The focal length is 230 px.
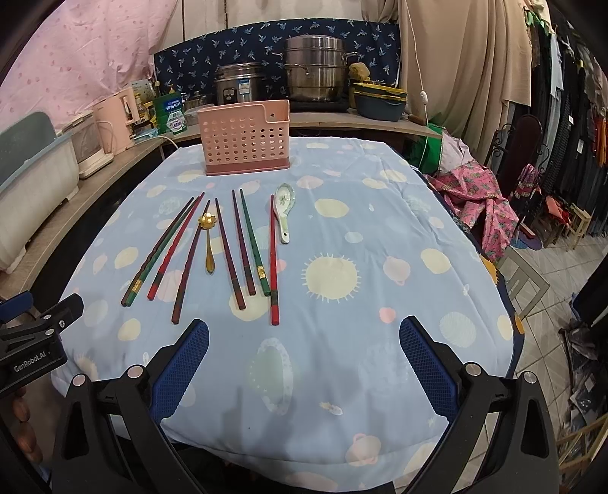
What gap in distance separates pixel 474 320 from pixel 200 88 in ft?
5.251

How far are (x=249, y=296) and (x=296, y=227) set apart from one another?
128mm

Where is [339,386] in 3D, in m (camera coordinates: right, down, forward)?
(0.029, 0.112, 0.178)

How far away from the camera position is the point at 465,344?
0.645 feet

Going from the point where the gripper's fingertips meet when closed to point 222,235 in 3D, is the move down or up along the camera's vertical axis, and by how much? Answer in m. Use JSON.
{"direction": "up", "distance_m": 0.065}

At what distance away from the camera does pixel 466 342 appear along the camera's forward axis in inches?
7.80

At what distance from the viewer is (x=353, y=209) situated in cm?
36.0

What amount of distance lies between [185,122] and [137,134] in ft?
0.906

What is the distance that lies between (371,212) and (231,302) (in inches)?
9.67

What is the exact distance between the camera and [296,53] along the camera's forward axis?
2.313 ft

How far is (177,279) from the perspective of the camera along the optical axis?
0.261 meters

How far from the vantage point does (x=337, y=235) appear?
317mm

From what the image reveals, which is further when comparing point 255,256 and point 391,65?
point 391,65

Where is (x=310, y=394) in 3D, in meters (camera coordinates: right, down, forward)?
(0.004, 0.116, 0.173)

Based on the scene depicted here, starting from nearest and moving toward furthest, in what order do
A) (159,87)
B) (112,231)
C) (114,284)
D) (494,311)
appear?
1. (494,311)
2. (114,284)
3. (112,231)
4. (159,87)

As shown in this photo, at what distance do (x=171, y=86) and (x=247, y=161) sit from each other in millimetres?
1011

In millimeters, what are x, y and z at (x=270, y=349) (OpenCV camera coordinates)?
(-32, 86, 202)

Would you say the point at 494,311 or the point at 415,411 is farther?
the point at 494,311

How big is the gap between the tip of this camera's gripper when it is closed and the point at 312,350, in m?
0.090

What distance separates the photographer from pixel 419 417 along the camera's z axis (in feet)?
0.496

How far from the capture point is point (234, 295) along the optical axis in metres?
0.247

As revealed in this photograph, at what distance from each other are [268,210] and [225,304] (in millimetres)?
175

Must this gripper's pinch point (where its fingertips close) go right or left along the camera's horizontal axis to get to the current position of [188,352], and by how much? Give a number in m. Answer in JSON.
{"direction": "left", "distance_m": 0.052}

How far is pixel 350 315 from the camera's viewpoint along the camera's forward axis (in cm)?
23.1

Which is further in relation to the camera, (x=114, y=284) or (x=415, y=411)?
(x=114, y=284)

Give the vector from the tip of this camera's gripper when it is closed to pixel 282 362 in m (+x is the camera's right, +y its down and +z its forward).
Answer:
(-0.022, 0.059, 0.064)

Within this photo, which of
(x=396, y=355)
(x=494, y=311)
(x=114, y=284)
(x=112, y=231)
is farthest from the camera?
(x=112, y=231)
